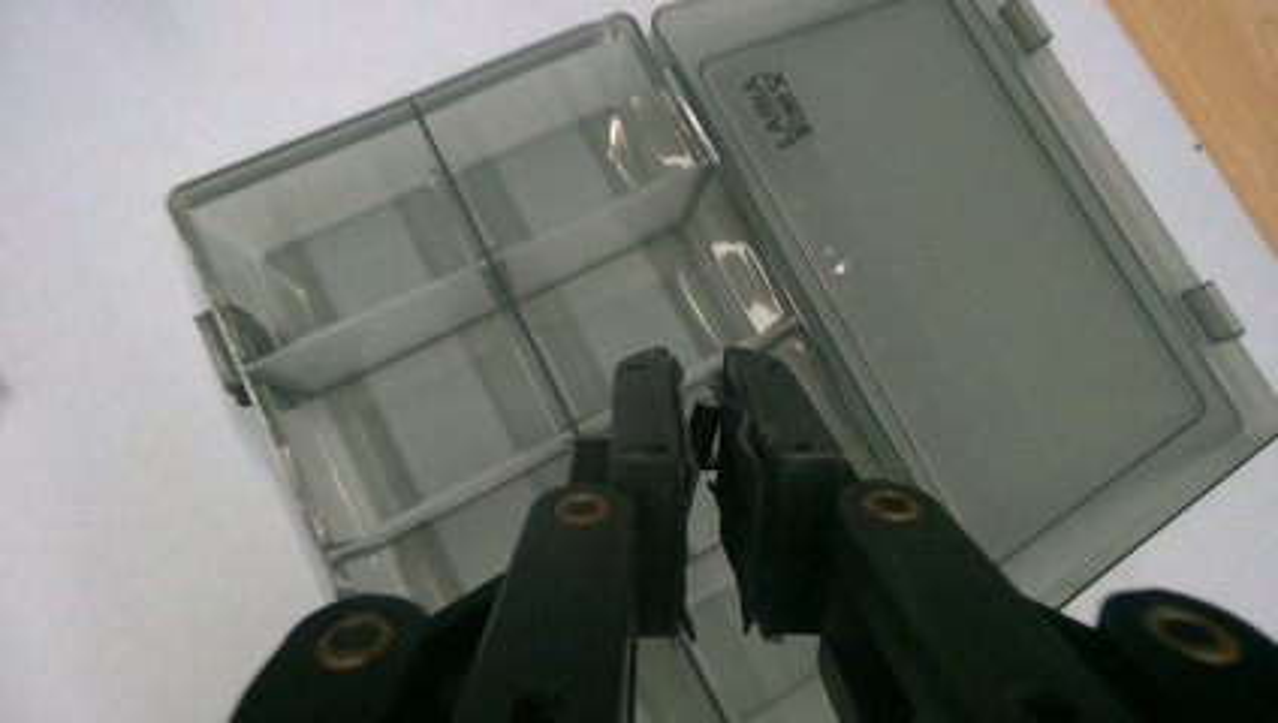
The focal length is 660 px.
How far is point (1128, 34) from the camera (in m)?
0.24
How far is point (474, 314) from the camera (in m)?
0.19
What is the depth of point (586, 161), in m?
0.21
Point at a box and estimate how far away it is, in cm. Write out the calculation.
Pixel: (815, 182)
Opposite edges: (213, 309), (1223, 299)
Size in pixels = √((1223 − 213)² + (309 − 299)²) = 1010 px
True size ≈ 30.1 cm
Distance from the camera = focal length × true size / size in pixels = 660 × 30.1 / 1010 = 19.7 cm
